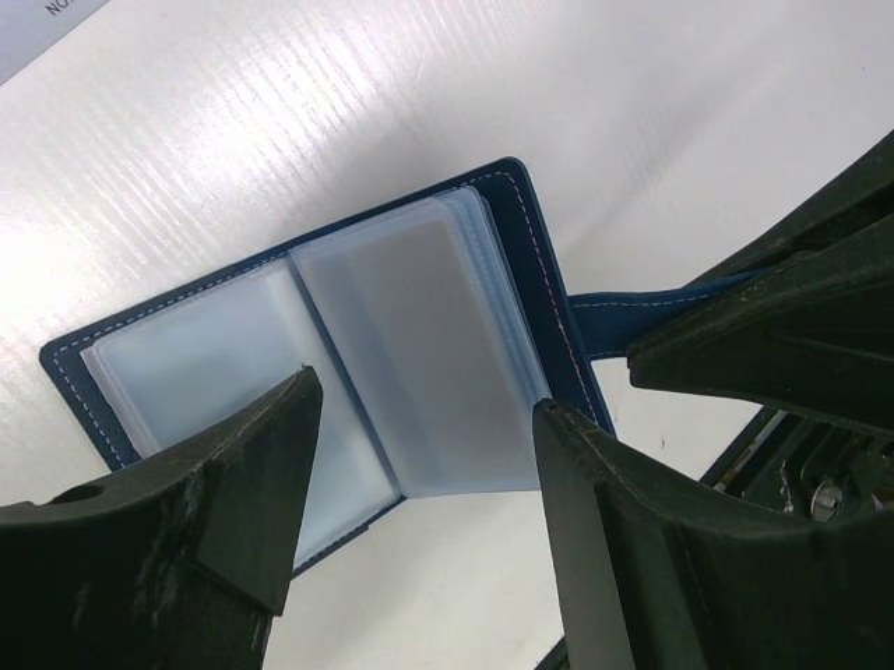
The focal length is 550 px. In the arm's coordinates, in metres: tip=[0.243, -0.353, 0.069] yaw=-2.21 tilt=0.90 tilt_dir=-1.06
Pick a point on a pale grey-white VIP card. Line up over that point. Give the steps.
Pale grey-white VIP card: at (32, 24)
Spot straight below the gripper: (391, 395)
Error right in the image: about -0.091 m
Error up in the image: about 0.103 m
Image right, in the arm's axes = (cos(yaw), sin(yaw)) = (cos(-2.21), sin(-2.21)) = (-0.597, -0.803)
Image up, in the arm's axes = (-sin(yaw), cos(yaw)) = (0.803, -0.597)
Move = error right * image right + error up * image up = -0.091 * (-0.597, -0.803) + 0.103 * (0.803, -0.597) = (0.137, 0.012) m
New position = tip + move = (0.243, -0.353) + (0.137, 0.012) = (0.380, -0.341) m
Distance to move = sqrt(0.137^2 + 0.012^2) = 0.138 m
Already lined up (within 0.02 m)? 0.138 >= 0.02, so no
